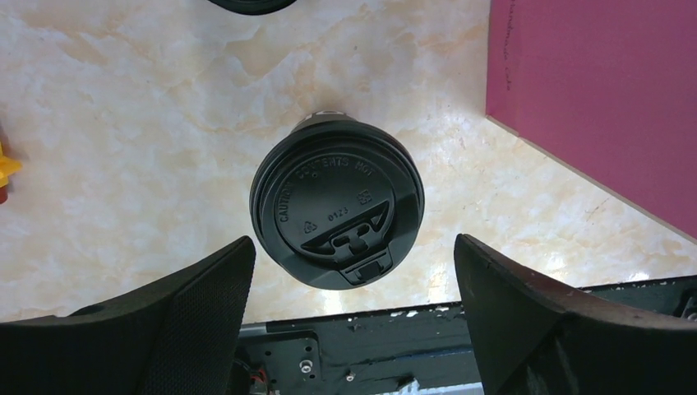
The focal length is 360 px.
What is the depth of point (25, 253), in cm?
28.8
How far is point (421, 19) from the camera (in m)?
0.249
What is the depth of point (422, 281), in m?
0.349
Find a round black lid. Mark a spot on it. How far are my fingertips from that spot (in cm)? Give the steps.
Where the fingertips would meet: at (354, 243), depth ≈ 14.9 cm
Round black lid: at (337, 197), depth ≈ 16.3 cm
Forward = object depth - fingertip depth = 16.3 - 14.9 = 1.4 cm
Right of the fingertips ≈ -0.8 cm
Down from the fingertips ≈ -2.0 cm
Straight-line distance = √(forward² + right² + down²) = √(1.4² + (-0.8)² + (-2.0)²) = 2.6 cm
